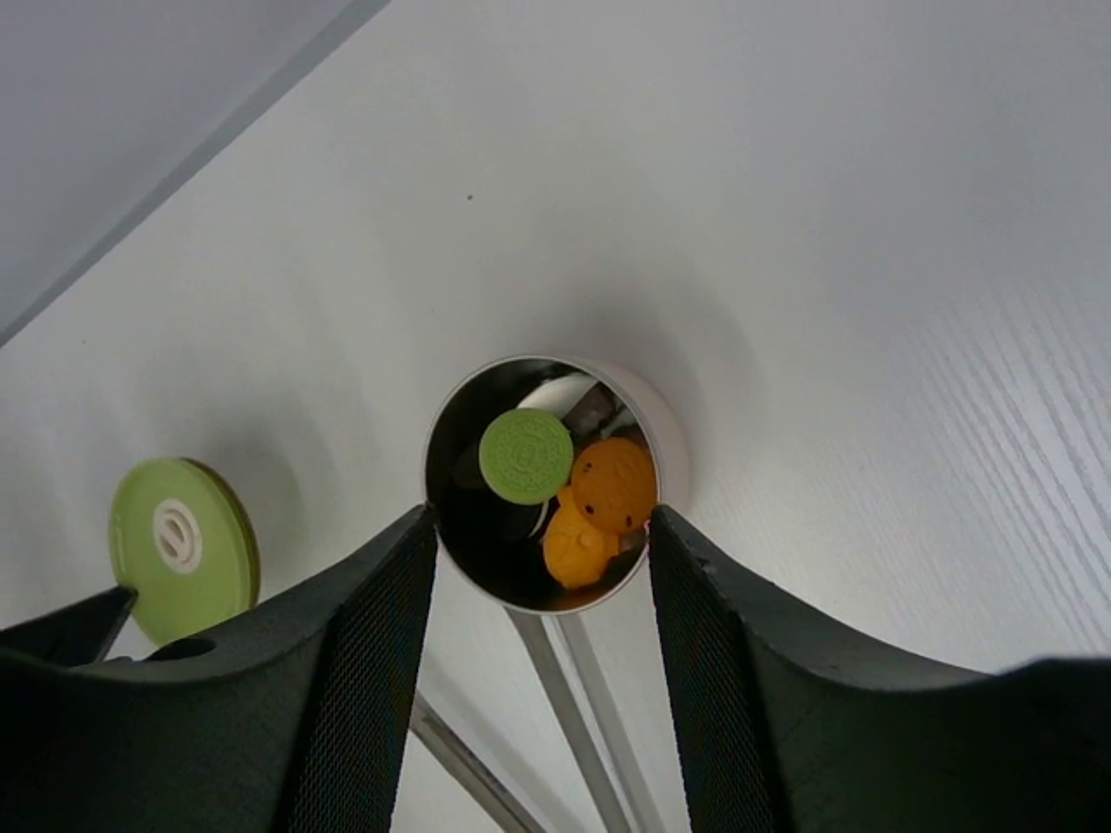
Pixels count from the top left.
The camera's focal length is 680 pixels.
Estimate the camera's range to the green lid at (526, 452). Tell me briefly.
31.6 cm.

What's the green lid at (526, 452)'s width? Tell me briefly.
4.3 cm or so.

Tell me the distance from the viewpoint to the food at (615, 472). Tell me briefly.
The camera is 30.8 cm from the food at (615, 472).

